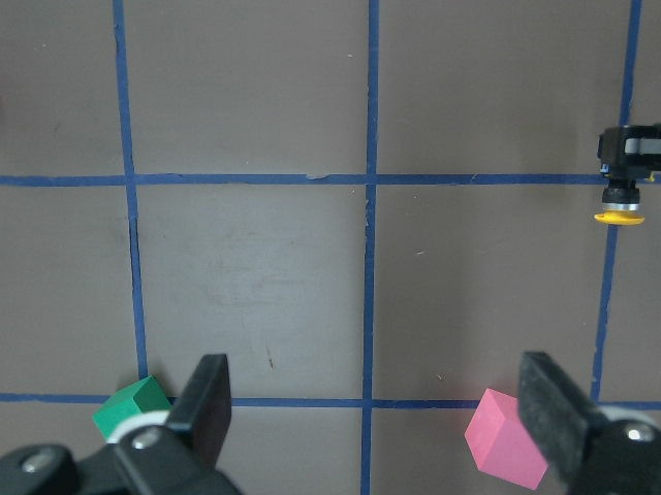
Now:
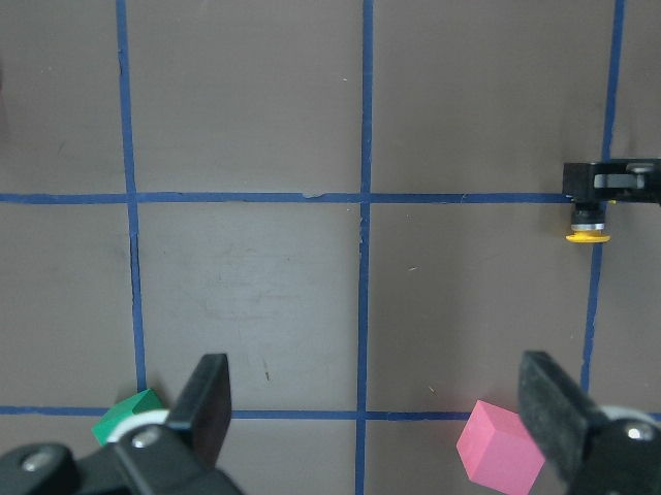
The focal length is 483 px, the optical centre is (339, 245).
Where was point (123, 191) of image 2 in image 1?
[121, 173]
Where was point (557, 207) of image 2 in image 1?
[573, 189]
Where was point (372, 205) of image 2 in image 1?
[378, 187]
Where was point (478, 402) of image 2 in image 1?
[487, 390]
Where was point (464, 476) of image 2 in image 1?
[472, 466]
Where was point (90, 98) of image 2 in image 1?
[86, 76]
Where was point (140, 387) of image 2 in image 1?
[142, 374]
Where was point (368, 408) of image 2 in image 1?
[374, 396]
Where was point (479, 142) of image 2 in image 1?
[490, 121]
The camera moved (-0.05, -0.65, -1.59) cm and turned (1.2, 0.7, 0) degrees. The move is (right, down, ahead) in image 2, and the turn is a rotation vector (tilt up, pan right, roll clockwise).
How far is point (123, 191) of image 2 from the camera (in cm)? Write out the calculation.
Match in image 1: (121, 173)
Lens distortion: small
With the camera's turn undone = (121, 173) rotated by (-1.2, -0.7, 0) degrees = (115, 183)
Disparity in x = 115 − 123 = -8 px, too small to triangulate
Depth by eye ≈ 48.9 cm
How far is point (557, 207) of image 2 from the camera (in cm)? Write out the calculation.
Match in image 1: (573, 189)
Lens distortion: small
With the camera's turn undone = (573, 189) rotated by (-1.2, -0.7, 0) degrees = (565, 200)
Disparity in x = 565 − 557 = 8 px, too small to triangulate
Depth by eye ≈ 48.7 cm
